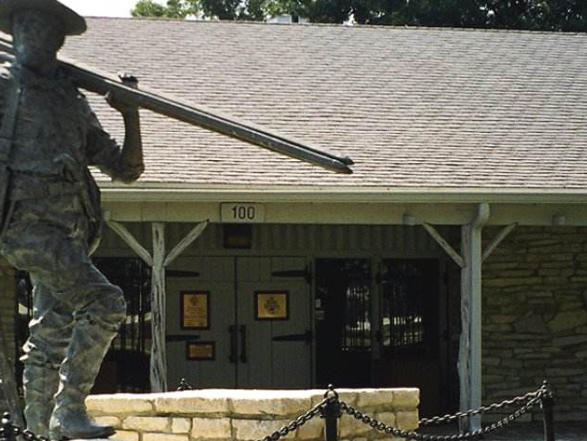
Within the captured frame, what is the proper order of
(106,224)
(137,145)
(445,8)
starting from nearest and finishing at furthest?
(137,145) → (106,224) → (445,8)

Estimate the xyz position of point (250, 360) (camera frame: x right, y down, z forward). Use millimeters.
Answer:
(-520, 1680, 17041)

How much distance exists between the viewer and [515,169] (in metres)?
15.4

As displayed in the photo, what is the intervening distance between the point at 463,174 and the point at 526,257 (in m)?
2.26

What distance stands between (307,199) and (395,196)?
0.89m

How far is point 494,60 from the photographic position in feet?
63.3

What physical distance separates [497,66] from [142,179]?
6.80m

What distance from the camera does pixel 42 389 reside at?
23.5 feet

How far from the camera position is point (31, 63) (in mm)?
7219

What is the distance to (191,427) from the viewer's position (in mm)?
8751

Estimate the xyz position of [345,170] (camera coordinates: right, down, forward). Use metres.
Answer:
(0.27, -0.26, 7.43)

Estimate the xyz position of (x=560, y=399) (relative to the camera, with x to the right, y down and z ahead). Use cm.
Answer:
(314, 210, 1691)

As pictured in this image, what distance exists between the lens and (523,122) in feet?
56.2

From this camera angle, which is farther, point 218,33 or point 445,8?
point 445,8

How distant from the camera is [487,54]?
19.5 meters

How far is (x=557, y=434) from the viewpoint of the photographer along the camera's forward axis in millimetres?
15159

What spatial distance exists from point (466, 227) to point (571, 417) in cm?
341

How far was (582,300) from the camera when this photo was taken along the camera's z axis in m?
17.0

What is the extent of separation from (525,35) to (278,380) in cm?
672

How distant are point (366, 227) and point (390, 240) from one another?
0.34m

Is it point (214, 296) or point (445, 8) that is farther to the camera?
point (445, 8)

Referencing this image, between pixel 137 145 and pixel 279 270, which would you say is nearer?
pixel 137 145

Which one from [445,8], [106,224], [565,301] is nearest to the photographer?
[106,224]
